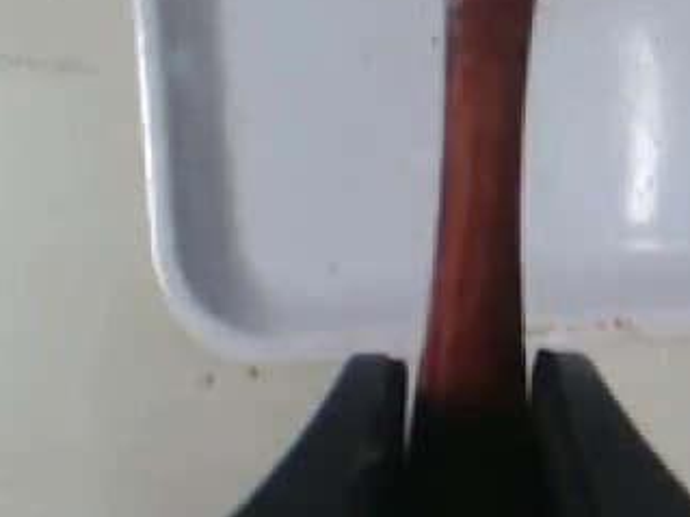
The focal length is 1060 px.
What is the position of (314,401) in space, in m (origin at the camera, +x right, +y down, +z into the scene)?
(-0.007, 0.036, 0.277)

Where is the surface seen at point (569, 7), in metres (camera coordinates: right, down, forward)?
(0.056, -0.062, 0.258)

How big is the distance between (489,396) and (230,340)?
175 millimetres

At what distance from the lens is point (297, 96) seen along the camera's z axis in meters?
0.27

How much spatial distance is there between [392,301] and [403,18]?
0.234 ft

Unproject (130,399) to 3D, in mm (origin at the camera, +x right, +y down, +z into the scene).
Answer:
(-53, 35, 285)

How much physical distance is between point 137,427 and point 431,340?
19.3 cm

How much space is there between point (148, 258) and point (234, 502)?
0.07 m

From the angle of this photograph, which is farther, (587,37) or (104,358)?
(104,358)

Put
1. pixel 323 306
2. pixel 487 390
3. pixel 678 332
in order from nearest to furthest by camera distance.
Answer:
pixel 487 390, pixel 678 332, pixel 323 306

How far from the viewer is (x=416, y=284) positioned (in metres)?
0.27

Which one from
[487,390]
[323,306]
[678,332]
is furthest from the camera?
[323,306]

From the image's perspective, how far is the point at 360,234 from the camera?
27.0 cm

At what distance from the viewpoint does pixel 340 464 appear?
9.3 centimetres

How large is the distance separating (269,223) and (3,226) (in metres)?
0.07

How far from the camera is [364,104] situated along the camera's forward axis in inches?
10.54

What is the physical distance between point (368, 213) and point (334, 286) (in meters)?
0.02

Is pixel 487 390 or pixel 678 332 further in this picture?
pixel 678 332

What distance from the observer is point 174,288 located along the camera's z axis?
277mm

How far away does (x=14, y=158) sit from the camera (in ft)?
0.94

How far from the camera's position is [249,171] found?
27.4 centimetres

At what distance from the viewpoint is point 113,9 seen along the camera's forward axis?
278 mm

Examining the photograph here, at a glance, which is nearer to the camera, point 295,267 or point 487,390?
point 487,390
